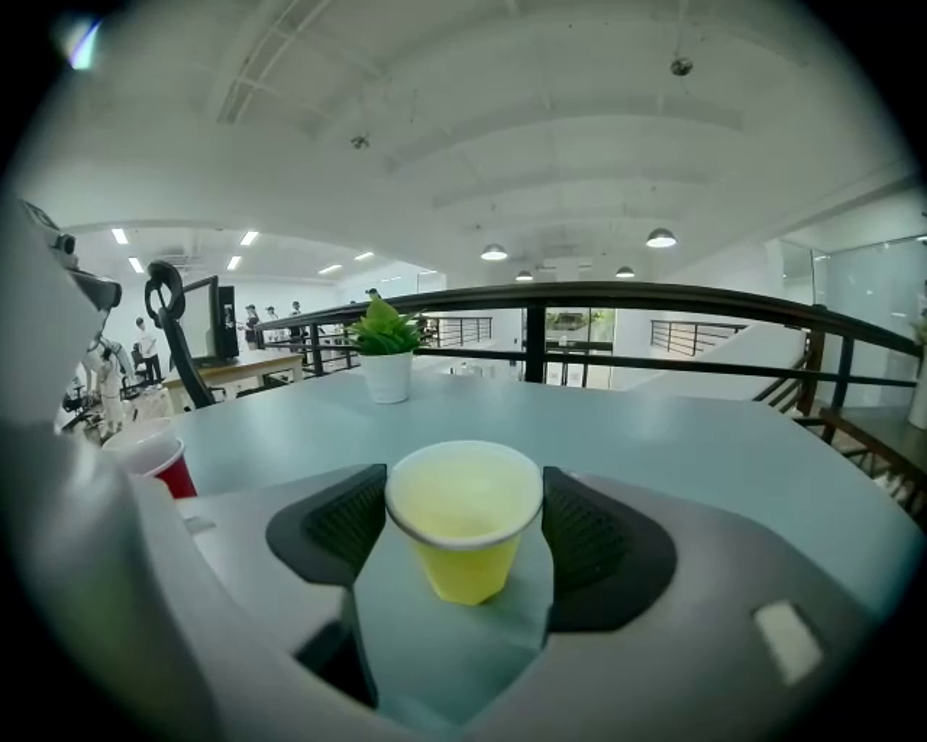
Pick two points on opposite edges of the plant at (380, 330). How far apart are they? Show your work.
Actual size: about 10.5 cm
Endpoints: (364, 317), (407, 351)
Size in pixels = sqrt((407 - 364)^2 + (351 - 317)^2) = 55 px
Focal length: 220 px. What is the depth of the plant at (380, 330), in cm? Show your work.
Distance from the camera = focal length * actual size / size in pixels = 220 * 10.5 / 55 = 42.0 cm
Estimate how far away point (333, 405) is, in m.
0.420
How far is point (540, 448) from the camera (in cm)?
26.6
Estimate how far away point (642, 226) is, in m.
3.902
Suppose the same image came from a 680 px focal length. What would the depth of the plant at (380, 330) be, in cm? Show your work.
Distance from the camera = focal length * actual size / size in pixels = 680 * 10.5 / 55 = 129.8 cm
